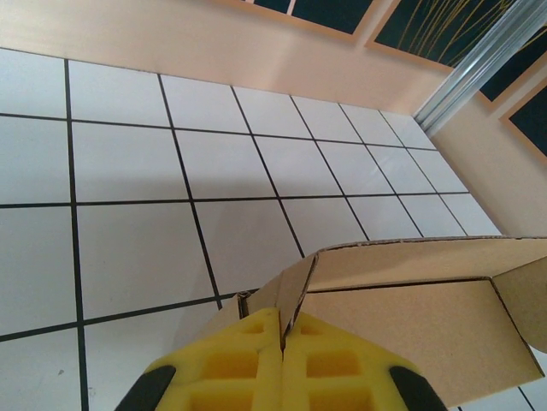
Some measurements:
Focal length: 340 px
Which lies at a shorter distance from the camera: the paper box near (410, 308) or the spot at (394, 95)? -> The paper box near (410, 308)
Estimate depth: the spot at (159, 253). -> 282 mm
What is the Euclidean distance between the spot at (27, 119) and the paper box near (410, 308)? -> 348 mm
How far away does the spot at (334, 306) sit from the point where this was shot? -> 135 mm
